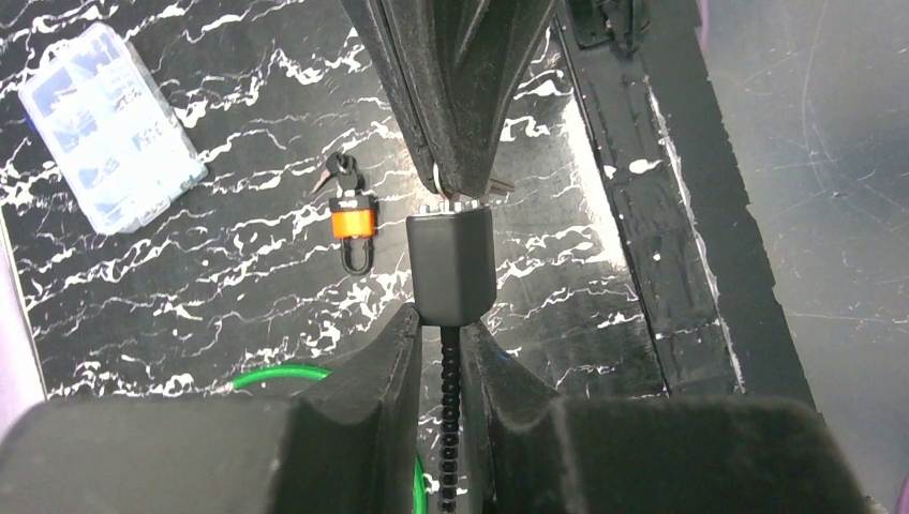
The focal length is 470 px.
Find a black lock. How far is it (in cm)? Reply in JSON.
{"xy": [449, 232], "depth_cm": 12.2}
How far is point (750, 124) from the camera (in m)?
0.437
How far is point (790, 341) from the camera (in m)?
0.431
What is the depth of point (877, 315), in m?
0.420
